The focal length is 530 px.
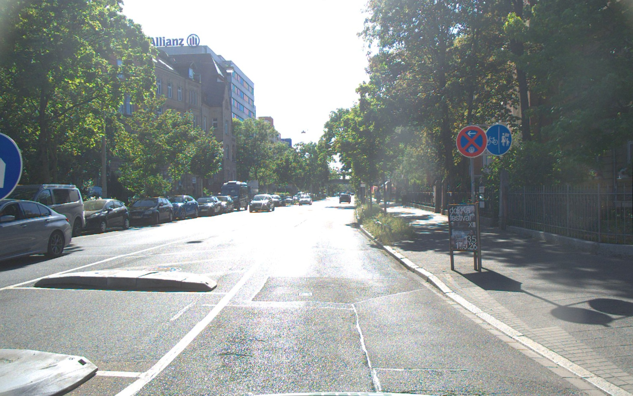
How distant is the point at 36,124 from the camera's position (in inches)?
1116

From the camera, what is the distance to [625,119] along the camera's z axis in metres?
12.1

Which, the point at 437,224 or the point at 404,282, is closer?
the point at 404,282

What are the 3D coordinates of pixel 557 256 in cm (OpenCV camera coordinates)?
(496, 124, 1122)

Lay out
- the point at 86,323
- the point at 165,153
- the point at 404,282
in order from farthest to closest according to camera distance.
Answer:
the point at 165,153 → the point at 404,282 → the point at 86,323

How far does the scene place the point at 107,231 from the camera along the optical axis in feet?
78.8

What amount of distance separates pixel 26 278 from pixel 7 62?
25.5 ft

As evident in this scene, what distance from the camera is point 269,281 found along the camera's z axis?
9.63 m

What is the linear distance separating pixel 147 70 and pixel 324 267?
53.7ft

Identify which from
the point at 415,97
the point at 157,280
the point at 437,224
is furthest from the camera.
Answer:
the point at 415,97

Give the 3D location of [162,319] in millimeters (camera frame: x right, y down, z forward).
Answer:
(-1927, 1445, 6451)

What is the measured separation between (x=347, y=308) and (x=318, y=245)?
8934 millimetres

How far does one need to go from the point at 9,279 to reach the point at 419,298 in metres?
7.54

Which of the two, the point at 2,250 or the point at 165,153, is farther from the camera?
the point at 165,153

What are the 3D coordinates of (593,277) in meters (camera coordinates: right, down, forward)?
(4.45, 1.28, 8.71)

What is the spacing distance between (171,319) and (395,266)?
6686 millimetres

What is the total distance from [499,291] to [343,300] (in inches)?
98.0

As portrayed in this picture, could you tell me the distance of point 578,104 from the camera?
50.9 ft

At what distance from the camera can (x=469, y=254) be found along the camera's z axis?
12.6m

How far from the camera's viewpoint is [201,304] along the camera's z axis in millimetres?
7513

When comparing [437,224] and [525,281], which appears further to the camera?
[437,224]

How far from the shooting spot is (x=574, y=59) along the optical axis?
12918mm

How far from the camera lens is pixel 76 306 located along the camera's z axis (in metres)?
7.27
